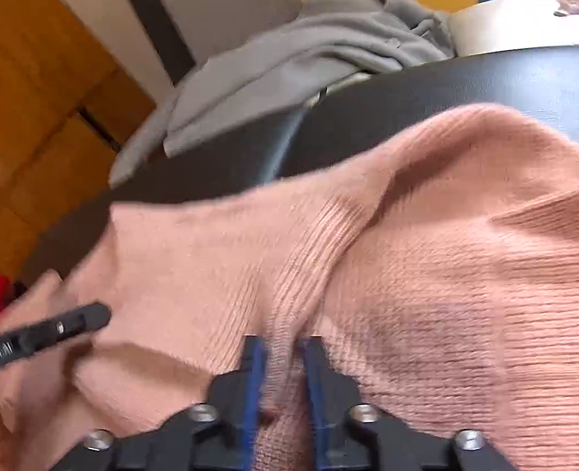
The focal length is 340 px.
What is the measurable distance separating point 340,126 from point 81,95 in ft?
3.88

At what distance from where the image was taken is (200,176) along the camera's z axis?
350mm

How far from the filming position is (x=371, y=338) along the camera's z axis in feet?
0.39

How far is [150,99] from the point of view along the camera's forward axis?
4.279ft

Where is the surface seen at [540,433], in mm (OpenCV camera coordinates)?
(78, 59, 72)

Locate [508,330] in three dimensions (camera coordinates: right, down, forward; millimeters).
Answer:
(75, 31, 98)

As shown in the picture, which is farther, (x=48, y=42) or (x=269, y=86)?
(x=48, y=42)

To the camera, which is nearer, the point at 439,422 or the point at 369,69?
the point at 439,422

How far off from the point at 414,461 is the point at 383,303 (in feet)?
0.22

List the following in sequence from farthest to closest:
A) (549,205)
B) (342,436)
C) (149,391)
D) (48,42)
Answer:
(48,42)
(149,391)
(549,205)
(342,436)

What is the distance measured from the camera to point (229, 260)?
0.17 m

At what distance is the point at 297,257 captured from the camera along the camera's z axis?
0.448 feet

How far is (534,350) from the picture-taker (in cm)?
9.0

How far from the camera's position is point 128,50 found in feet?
3.73

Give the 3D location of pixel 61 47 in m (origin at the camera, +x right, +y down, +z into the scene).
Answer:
(-0.846, -0.726, 0.949)

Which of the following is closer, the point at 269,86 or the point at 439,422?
the point at 439,422

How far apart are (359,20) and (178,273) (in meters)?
0.57

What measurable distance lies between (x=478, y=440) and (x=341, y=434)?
0.04m

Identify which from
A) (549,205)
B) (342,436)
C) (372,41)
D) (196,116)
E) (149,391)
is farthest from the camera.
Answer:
(196,116)

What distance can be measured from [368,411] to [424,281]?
58 mm

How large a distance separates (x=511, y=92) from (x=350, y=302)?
7.61 inches

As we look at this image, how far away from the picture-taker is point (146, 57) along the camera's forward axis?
115.6cm

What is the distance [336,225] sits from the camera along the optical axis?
141 millimetres
